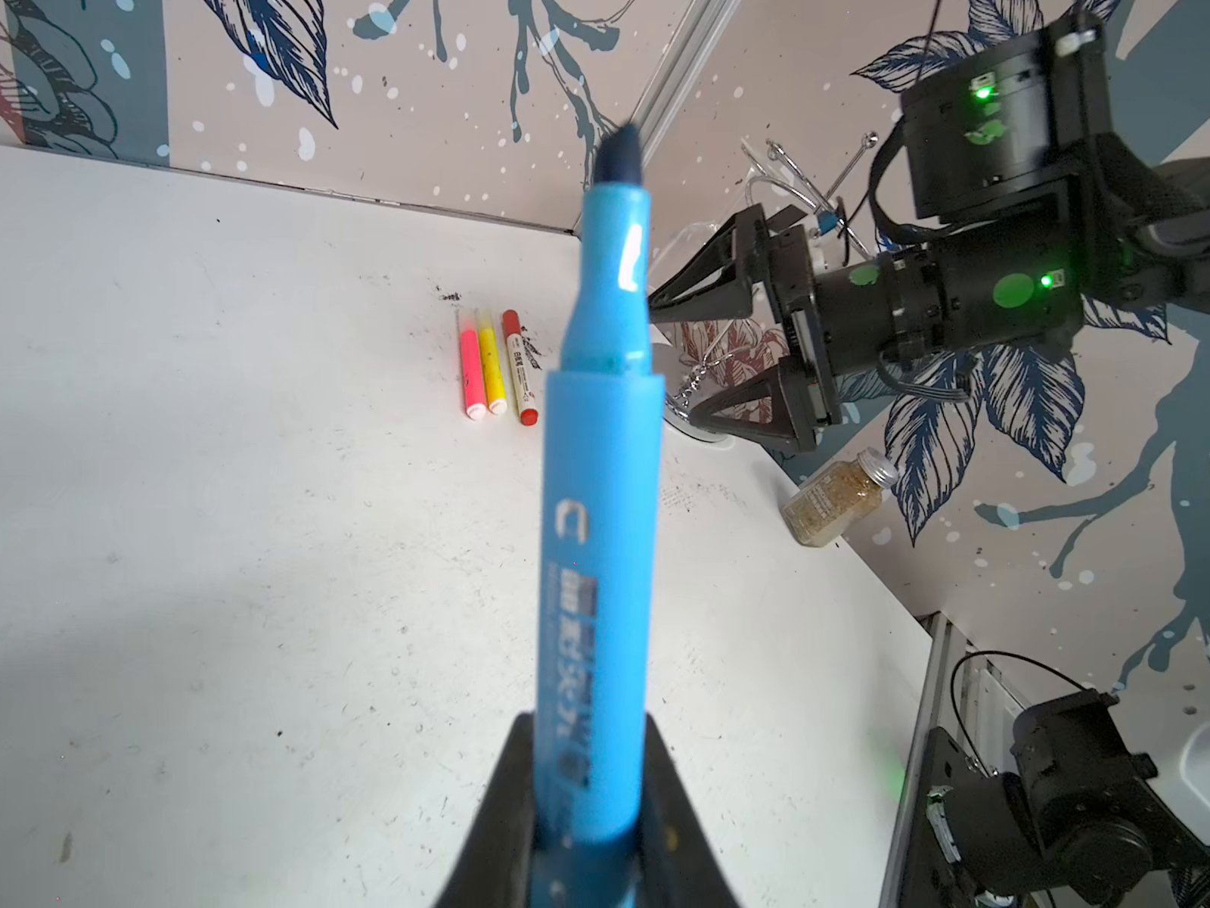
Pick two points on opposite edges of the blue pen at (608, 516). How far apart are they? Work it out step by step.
Actual size: about 1.3 cm
Endpoints: (543, 514), (655, 519)
Size in pixels = sqrt((655 - 543)^2 + (519 - 514)^2) = 112 px
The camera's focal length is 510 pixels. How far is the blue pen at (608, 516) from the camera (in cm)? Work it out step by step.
Distance from the camera = focal length * actual size / size in pixels = 510 * 1.3 / 112 = 5.9 cm
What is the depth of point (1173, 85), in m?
0.45
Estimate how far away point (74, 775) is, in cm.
18.7
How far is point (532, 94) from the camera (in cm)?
63.6
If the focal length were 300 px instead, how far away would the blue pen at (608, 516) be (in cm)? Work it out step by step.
Distance from the camera = focal length * actual size / size in pixels = 300 * 1.3 / 112 = 3.5 cm
